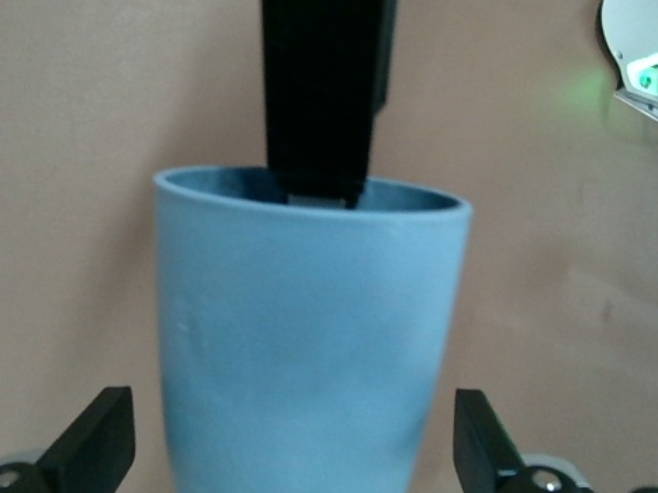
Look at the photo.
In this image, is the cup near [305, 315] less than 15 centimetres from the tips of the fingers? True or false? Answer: True.
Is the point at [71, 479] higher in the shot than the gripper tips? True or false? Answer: False.
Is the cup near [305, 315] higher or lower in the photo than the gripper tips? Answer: Higher.
